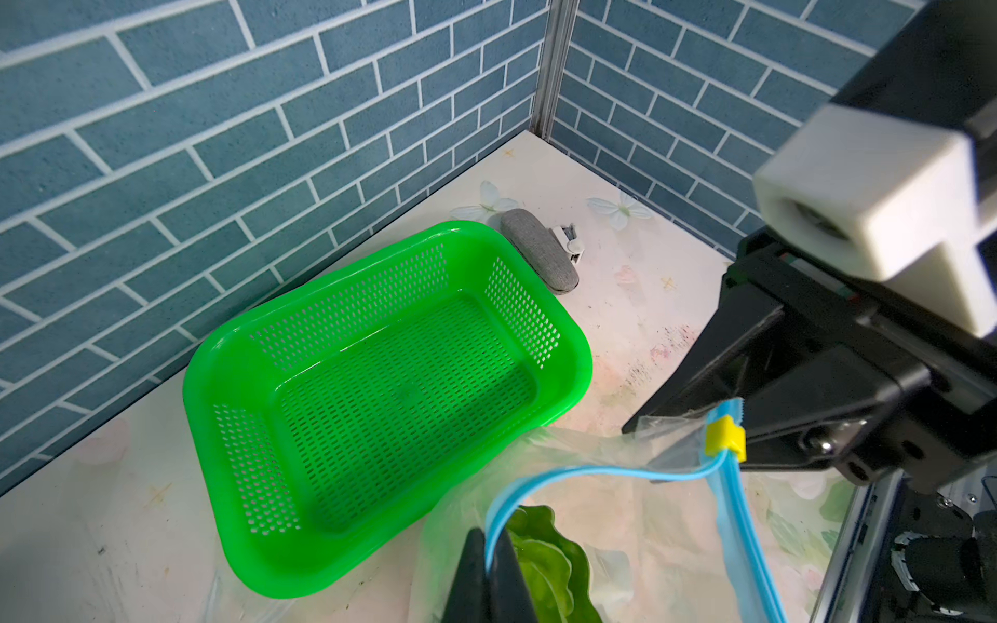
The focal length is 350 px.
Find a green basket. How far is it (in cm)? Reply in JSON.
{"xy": [365, 388], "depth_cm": 43.6}
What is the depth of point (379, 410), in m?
0.425
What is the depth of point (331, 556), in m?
0.295
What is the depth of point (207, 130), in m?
0.323
